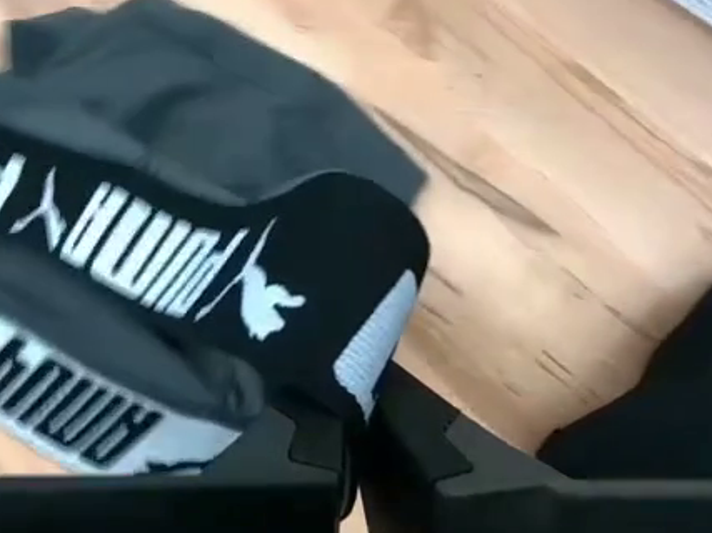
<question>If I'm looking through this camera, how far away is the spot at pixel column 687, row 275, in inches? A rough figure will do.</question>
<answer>It's roughly 9 inches from the lens.</answer>
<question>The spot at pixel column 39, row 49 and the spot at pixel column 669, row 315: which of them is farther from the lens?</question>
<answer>The more distant is the spot at pixel column 39, row 49.</answer>
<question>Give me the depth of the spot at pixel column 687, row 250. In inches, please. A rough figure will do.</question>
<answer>Looks like 9 inches.</answer>
